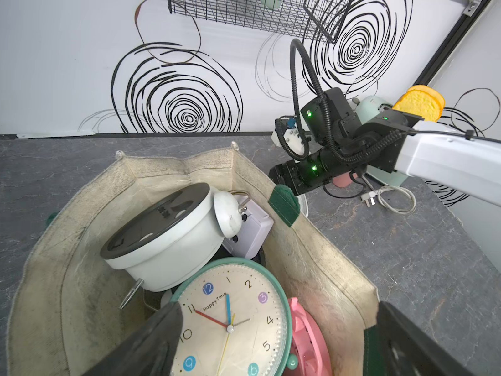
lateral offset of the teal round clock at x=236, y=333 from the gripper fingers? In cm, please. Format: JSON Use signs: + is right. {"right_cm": -4.2}
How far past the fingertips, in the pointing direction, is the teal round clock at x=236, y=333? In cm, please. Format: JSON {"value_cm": 6.1}
